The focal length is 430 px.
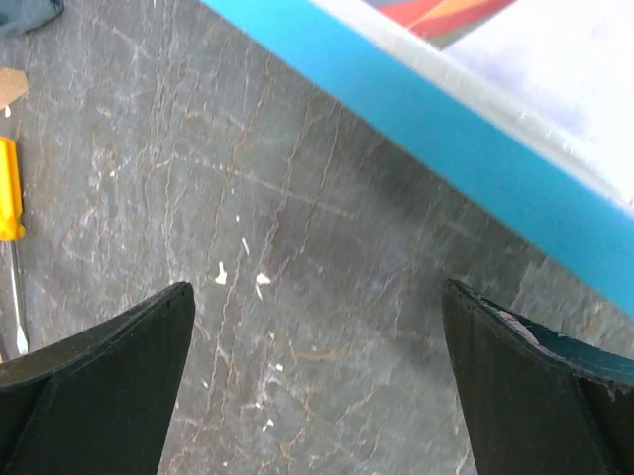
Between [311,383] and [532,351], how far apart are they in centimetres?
12.4

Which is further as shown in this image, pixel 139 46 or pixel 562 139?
pixel 139 46

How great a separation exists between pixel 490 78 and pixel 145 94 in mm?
165

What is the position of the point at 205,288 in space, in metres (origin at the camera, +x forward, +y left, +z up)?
(0.216, 0.056, -0.026)

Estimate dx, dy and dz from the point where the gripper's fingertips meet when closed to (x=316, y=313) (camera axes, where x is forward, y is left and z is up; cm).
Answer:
(3.5, 0.0, -1.4)

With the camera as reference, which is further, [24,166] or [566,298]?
[24,166]

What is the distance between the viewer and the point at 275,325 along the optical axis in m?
0.197

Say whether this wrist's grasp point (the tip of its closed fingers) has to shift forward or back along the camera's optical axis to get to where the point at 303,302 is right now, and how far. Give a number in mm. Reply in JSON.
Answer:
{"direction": "forward", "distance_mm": 37}

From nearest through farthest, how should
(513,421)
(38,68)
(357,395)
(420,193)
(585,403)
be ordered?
1. (585,403)
2. (513,421)
3. (420,193)
4. (357,395)
5. (38,68)

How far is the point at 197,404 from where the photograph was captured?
23.4 centimetres

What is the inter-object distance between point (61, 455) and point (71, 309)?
0.240 metres

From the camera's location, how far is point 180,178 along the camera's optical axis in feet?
0.696

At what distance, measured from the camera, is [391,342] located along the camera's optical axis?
16.8 centimetres

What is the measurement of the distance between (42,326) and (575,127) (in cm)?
34.2

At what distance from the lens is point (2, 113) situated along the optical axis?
28.7 cm

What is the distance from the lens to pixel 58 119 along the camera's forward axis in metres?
0.256

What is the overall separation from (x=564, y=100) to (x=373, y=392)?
4.97 inches

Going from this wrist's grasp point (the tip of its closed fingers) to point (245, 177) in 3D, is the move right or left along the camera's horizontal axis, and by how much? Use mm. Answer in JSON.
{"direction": "left", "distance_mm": 32}

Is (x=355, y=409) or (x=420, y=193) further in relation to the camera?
(x=355, y=409)

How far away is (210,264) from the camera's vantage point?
0.212 meters

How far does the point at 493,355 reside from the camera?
0.102m

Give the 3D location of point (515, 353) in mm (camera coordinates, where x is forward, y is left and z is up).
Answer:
(91, -43, -25)

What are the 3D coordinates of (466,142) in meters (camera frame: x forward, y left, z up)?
(0.121, -0.042, 0.027)

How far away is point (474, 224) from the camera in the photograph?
0.145 m

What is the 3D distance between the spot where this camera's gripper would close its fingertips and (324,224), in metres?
0.036

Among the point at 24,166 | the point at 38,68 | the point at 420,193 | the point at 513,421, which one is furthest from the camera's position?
the point at 24,166

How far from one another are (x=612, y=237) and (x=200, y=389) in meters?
0.203
